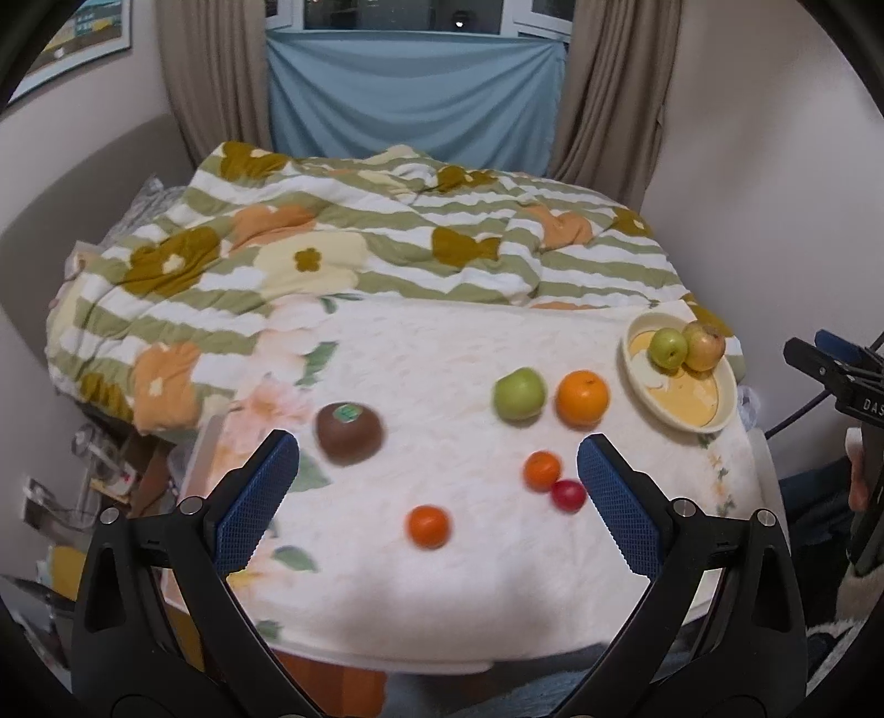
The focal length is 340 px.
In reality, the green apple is 2.2 inches wide.
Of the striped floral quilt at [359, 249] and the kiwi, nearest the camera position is the kiwi.
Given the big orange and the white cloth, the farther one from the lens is the big orange.
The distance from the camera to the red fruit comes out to 10.5 inches.
